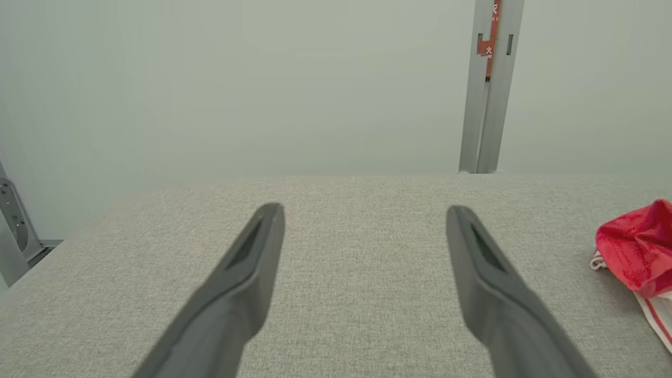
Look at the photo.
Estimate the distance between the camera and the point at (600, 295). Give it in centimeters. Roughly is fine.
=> 28 cm.
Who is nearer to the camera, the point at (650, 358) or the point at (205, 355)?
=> The point at (205, 355).
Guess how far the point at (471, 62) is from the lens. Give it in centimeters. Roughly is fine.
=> 72 cm.
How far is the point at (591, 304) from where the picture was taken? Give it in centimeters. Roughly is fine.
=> 28 cm.
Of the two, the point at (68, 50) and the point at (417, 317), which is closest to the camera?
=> The point at (417, 317).
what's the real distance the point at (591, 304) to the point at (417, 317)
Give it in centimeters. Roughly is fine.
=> 12 cm.
